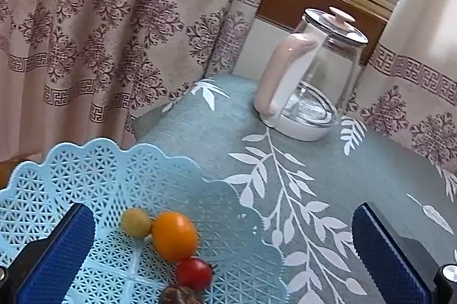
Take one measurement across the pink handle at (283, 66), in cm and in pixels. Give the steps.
Real size ~ 12.9 cm
Edge pixels: (256, 109), (304, 34)
Apparent size = sqrt((304 - 256)**2 + (109 - 34)**2) = 89 px
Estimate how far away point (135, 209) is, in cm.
26.5
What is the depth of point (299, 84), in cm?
47.6
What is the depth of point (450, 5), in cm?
53.9
